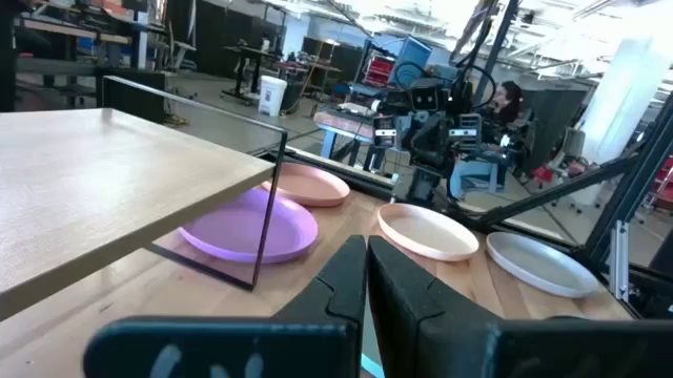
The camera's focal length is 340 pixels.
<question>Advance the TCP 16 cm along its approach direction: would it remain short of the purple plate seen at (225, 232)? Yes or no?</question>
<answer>yes</answer>
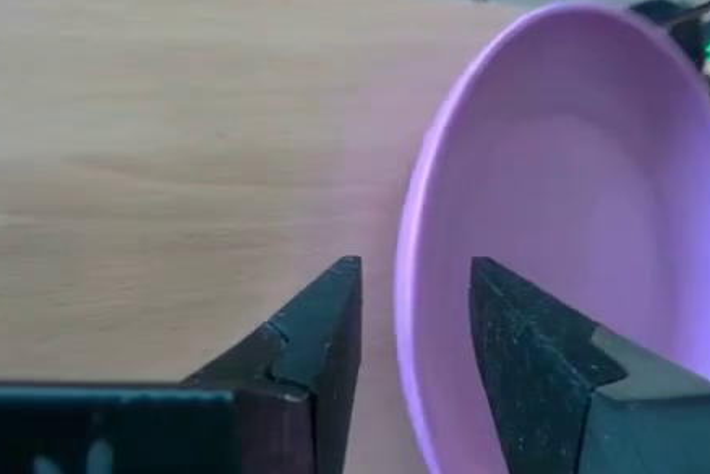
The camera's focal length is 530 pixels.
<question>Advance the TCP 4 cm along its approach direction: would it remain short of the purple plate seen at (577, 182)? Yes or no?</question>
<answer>yes</answer>
